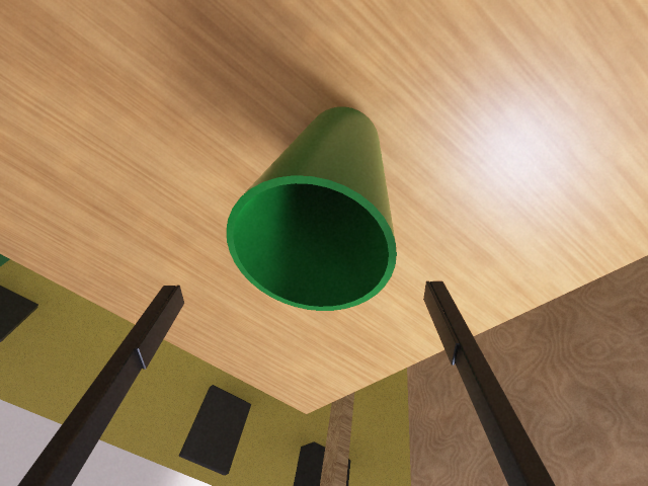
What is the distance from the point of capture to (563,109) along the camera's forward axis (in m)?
0.189

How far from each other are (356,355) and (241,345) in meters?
0.133

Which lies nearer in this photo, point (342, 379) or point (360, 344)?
point (360, 344)

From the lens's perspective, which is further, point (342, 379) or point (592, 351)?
point (592, 351)

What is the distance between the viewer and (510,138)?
20.2 cm

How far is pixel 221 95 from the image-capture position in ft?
0.704

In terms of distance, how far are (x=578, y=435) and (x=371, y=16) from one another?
0.486 m

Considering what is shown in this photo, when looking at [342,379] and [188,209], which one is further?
[342,379]

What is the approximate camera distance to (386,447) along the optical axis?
236.3 cm

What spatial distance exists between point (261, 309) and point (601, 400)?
407mm

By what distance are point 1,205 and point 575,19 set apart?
44.8 centimetres

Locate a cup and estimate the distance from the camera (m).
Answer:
(316, 223), 0.194 m

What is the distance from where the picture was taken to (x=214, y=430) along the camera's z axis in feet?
6.719

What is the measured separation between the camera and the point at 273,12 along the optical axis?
18.2 cm

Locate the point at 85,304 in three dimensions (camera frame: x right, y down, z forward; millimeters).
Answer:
(-1313, 337, 1859)

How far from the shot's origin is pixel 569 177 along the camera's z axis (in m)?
0.211

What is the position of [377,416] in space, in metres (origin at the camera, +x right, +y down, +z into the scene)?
(0.333, 1.087, 2.114)

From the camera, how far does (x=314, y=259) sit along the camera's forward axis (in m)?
0.175
